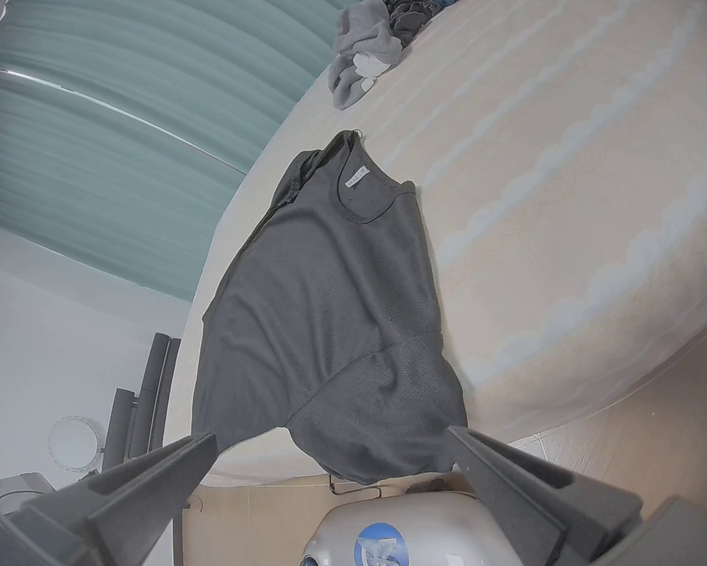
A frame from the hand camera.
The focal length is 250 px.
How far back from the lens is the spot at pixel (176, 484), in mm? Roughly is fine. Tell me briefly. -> The spot at pixel (176, 484) sits 49 millimetres from the camera.
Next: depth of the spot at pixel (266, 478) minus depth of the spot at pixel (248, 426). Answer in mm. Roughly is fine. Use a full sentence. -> The camera's distance to the spot at pixel (266, 478) is greater than its distance to the spot at pixel (248, 426) by 67 millimetres.
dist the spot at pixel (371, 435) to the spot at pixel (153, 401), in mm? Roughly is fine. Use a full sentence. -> The segment joining the spot at pixel (371, 435) and the spot at pixel (153, 401) has a length of 2433 millimetres.
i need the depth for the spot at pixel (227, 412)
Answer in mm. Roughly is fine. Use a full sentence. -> The spot at pixel (227, 412) has a depth from the camera of 306 millimetres.
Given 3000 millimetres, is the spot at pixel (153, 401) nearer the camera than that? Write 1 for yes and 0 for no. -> 1
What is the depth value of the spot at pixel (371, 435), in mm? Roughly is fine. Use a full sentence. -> From the lens, the spot at pixel (371, 435) is about 160 millimetres away.
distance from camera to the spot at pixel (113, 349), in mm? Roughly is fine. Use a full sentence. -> The photo places the spot at pixel (113, 349) at a depth of 1613 millimetres.
